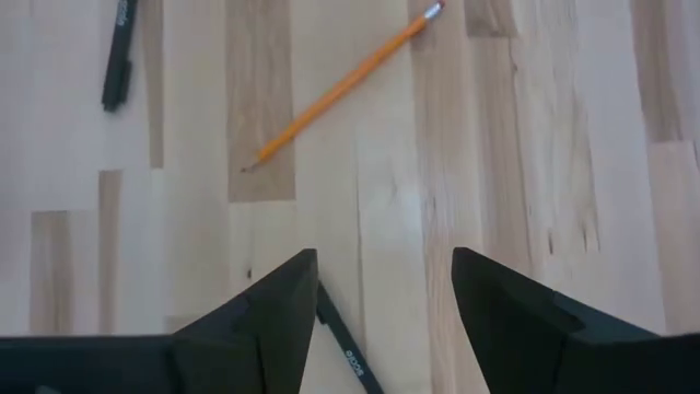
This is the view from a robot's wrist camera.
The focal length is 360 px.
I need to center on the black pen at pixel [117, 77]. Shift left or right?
Left, that's it.
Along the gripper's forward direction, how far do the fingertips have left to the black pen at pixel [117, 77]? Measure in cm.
That'd be 15.7cm.
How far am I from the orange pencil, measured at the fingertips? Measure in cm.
The fingertips are 18.5cm from the orange pencil.
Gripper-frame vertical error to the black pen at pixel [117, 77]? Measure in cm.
You'd move 4.9cm up.
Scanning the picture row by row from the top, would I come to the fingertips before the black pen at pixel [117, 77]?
No.
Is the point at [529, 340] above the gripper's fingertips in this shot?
No.
